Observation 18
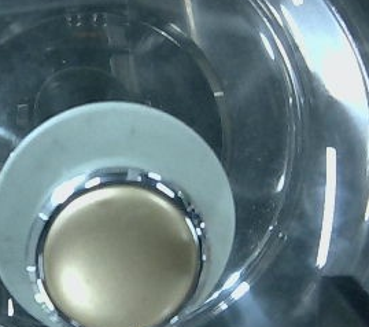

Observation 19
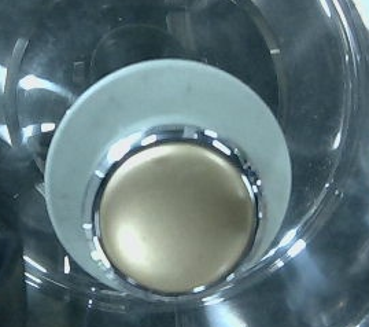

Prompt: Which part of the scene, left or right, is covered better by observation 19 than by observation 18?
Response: Left.

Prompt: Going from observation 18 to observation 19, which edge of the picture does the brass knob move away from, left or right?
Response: Left.

